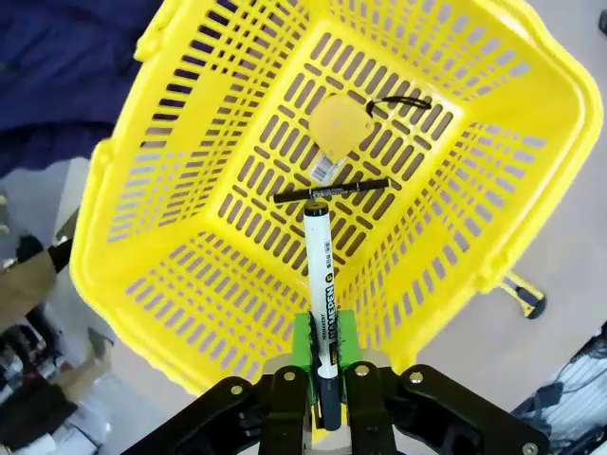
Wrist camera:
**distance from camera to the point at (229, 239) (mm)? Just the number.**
412

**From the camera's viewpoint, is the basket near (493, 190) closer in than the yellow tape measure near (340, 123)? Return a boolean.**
true

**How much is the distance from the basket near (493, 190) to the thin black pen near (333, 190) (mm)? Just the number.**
184

